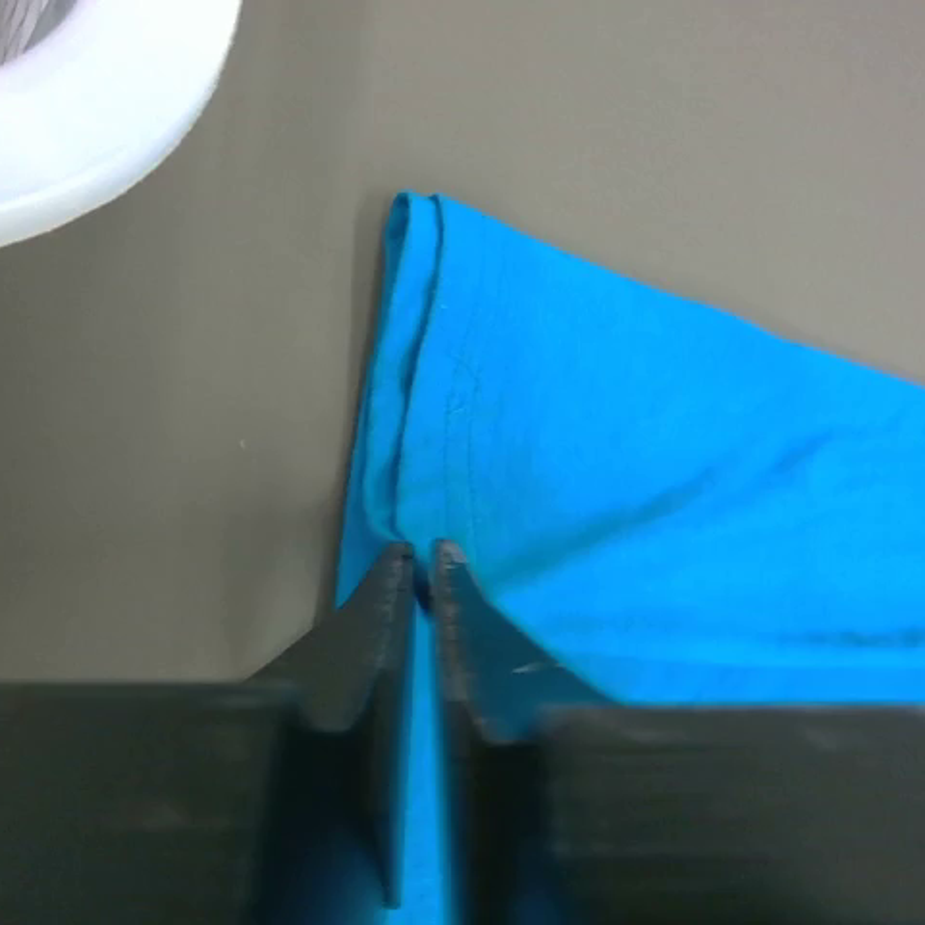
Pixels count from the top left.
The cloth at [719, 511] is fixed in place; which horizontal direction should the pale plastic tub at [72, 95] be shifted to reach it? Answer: Right.
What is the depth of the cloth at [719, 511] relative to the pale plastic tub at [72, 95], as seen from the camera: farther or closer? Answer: Farther.
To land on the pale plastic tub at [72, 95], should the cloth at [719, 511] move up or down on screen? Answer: Up.
